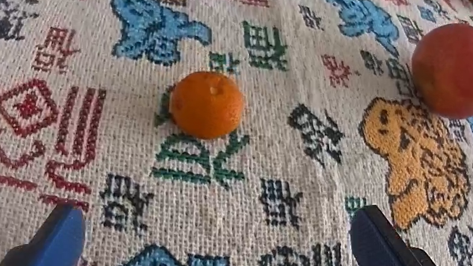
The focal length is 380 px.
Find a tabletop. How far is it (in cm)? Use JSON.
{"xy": [281, 252], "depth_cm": 15.2}
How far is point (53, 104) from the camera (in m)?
0.163
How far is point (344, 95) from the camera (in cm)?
22.1
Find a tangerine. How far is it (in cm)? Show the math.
Position in the image: (206, 105)
Opposite edges: (168, 105), (245, 105)
Span in the image = 245 - 168 = 77 px
Actual span: about 3.4 cm
Distance = focal length * actual span / span in the image = 380 * 3.4 / 77 = 16.8 cm
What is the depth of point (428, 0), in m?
0.360
